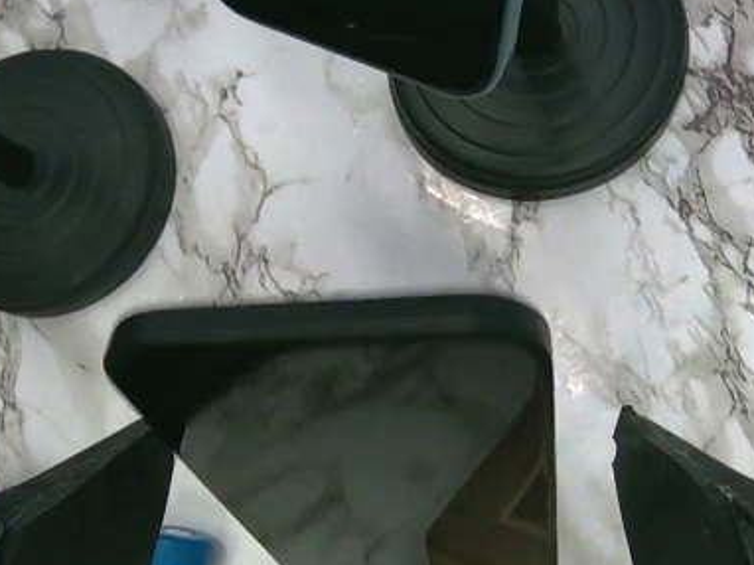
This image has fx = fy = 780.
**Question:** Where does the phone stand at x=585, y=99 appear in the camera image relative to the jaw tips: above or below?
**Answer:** above

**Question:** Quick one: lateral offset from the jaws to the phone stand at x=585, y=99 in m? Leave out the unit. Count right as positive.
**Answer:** 0.066

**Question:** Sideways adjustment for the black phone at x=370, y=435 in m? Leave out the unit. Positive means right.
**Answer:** -0.003

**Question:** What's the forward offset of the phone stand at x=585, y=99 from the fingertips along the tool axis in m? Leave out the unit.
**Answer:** 0.162

